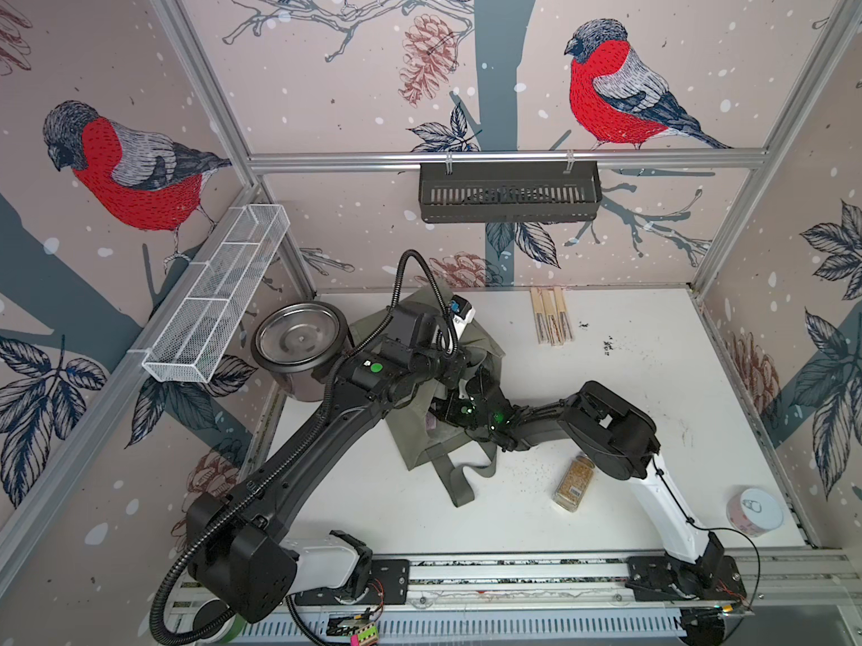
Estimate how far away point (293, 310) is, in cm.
95.9
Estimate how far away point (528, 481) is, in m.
0.872
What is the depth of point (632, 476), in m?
0.579
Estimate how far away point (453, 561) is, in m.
0.782
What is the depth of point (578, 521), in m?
0.821
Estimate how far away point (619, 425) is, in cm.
61.2
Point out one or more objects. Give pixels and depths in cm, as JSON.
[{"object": "white round tin can", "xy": [750, 512], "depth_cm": 77.4}, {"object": "pink circuit board", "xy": [362, 634], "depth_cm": 67.9}, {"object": "aluminium mounting rail", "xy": [775, 579], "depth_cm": 76.3}, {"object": "white wire mesh basket", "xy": [232, 270], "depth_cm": 84.5}]
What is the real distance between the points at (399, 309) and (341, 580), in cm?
42.2
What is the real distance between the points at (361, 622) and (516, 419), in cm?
44.4
